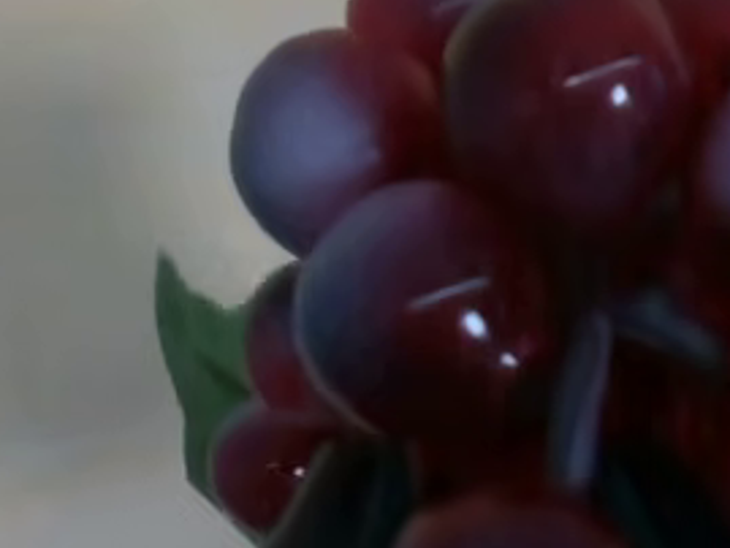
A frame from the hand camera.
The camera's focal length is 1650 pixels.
From the lens, the spot at column 302, row 14 is about 37.9 centimeters away.
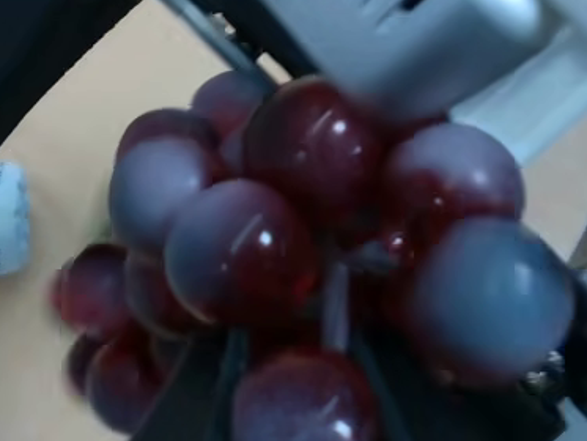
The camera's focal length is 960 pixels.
From the lens, the spot at column 161, row 29 is about 47.9 centimeters away.
